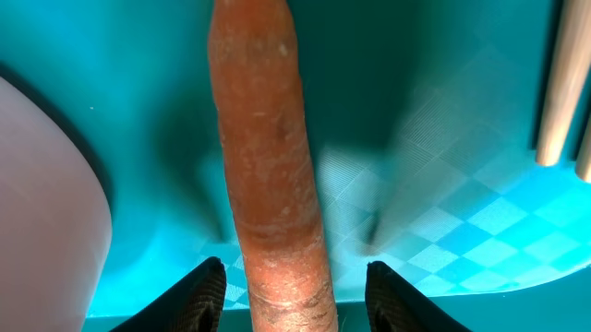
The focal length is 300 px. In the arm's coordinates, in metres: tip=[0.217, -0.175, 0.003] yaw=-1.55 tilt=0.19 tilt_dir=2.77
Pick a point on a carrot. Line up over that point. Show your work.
Carrot: at (253, 41)
Where the gripper would land: (295, 249)
Offset right in the image ≈ -0.007 m
Offset up in the image ≈ 0.071 m
Image right, in the arm's axes = (cos(yaw), sin(yaw)) = (cos(-1.55), sin(-1.55)) = (0.021, -1.000)
Image up, in the arm's axes = (-sin(yaw), cos(yaw)) = (1.000, 0.021)
Move = offset right · image right + offset up · image up = -0.007 · (0.021, -1.000) + 0.071 · (1.000, 0.021) = (0.071, 0.008) m
Goal = tip + move = (0.217, -0.175) + (0.071, 0.008) = (0.288, -0.167) m
Length of the move = √(0.071² + 0.008²) = 0.071 m
Lined up before moving (within 0.02 m)? 0.071 ≥ 0.02, so no
